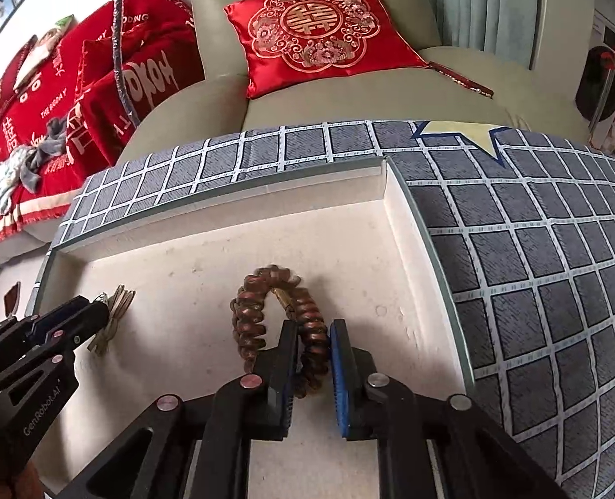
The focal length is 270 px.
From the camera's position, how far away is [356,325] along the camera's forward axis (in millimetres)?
132

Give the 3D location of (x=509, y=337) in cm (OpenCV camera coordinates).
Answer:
(11.0, 4.7, 11.3)

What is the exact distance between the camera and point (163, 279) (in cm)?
16.5

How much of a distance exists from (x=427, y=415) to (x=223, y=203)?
154 mm

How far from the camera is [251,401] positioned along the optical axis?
0.222 feet

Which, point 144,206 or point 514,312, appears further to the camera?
point 144,206

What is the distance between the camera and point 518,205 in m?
0.15

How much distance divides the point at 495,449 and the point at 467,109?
1.584 feet

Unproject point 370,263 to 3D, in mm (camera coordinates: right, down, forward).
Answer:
(35, 8, 150)

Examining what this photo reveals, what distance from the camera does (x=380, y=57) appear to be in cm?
48.1

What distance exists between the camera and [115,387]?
12.7 centimetres

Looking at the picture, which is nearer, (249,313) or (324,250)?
(249,313)

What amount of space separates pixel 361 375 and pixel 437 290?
2.09 inches

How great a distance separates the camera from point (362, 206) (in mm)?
171

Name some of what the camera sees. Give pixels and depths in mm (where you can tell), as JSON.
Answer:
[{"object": "checked cloth", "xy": [540, 268], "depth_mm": 128}, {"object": "shallow cream tray", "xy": [273, 205], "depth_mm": 169}, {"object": "brown beaded bracelet", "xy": [270, 307]}]

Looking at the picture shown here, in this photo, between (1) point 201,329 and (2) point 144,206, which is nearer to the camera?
(1) point 201,329

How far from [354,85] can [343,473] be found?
56.4 cm

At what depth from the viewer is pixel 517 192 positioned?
162 mm
